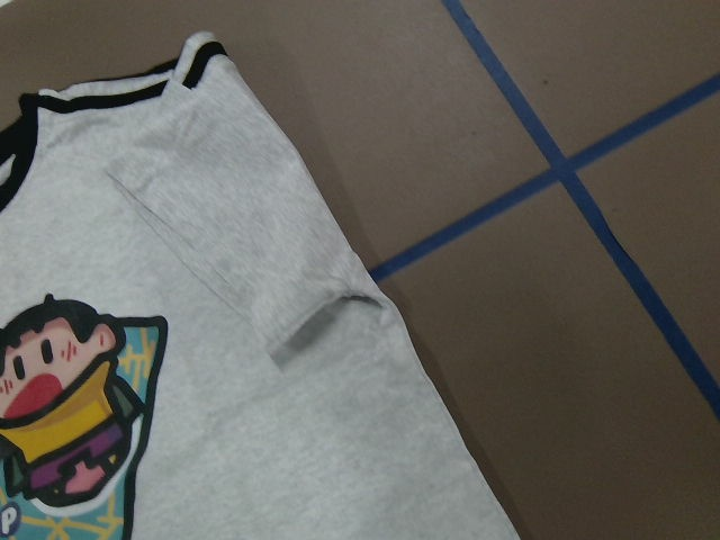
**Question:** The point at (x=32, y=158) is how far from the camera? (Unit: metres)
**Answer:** It's roughly 0.405 m from the lens.

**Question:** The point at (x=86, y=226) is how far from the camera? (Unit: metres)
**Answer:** It's roughly 0.387 m from the lens.

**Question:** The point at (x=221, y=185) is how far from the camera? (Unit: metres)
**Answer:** It's roughly 0.358 m from the lens.

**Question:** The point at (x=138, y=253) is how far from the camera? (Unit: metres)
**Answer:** It's roughly 0.372 m from the lens.

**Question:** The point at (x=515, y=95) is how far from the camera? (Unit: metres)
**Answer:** It's roughly 0.328 m from the lens.

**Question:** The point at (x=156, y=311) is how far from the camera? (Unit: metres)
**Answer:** It's roughly 0.362 m from the lens.

